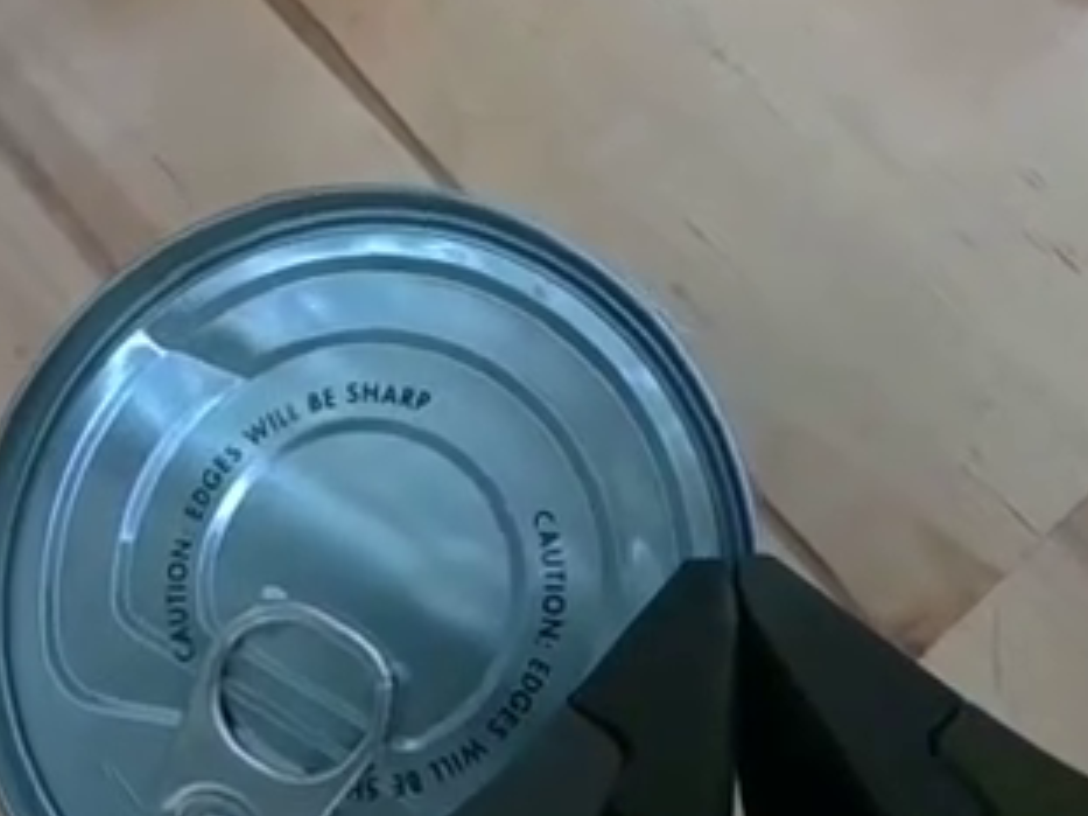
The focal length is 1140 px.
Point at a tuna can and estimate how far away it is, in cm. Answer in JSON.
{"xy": [358, 474], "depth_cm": 12.1}
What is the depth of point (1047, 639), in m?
0.140
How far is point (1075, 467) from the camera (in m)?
0.142
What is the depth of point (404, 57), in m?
0.158
